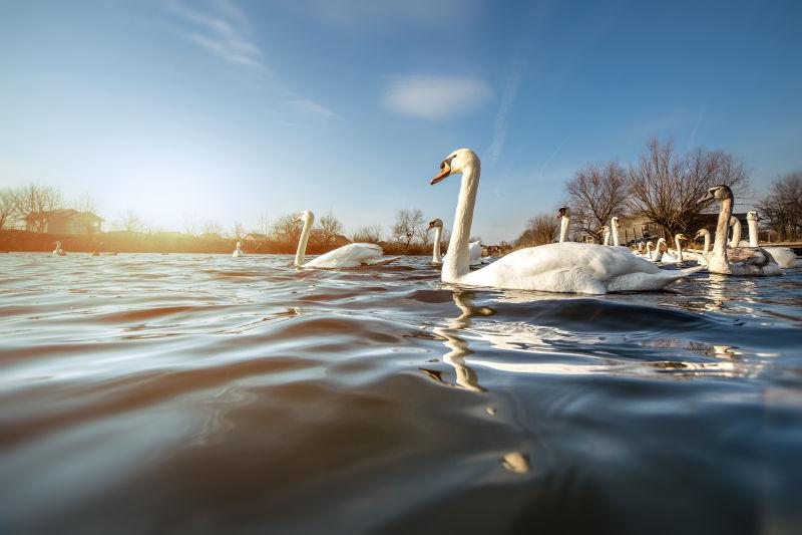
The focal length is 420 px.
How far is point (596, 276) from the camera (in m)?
1.685
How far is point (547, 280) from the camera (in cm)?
167.7
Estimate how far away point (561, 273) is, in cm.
166.7
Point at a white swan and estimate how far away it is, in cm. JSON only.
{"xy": [541, 257], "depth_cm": 169.1}
